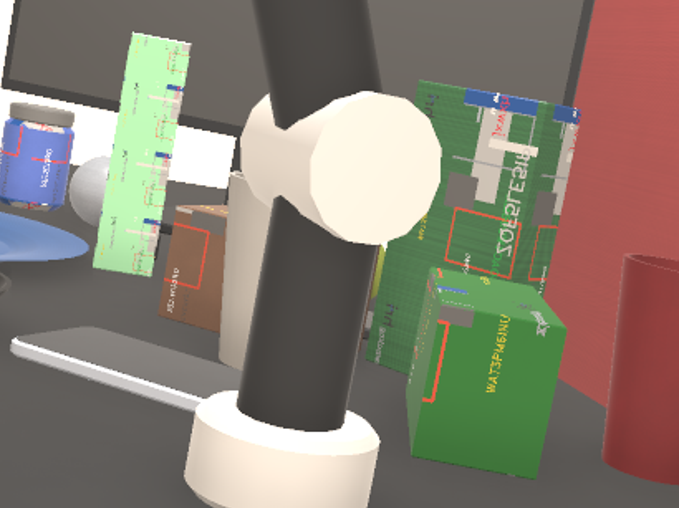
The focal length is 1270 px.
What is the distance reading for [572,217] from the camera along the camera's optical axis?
137.9 cm

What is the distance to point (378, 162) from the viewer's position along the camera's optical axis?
0.47 m

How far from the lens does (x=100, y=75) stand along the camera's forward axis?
1.32 m

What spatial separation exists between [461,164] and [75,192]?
499 mm

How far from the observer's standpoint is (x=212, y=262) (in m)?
0.81

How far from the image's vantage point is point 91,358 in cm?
65.5

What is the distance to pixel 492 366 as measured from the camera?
1.988ft

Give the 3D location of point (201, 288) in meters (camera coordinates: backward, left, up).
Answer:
(-0.817, 0.089, -0.022)

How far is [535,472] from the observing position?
612 mm

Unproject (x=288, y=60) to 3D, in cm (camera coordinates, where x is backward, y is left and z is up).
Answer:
(-46.8, 1.9, 7.2)

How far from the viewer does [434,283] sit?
673 mm

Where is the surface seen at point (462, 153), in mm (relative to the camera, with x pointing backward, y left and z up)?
(-770, -75, 61)

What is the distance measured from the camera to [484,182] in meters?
0.76

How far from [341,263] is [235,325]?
24.8cm
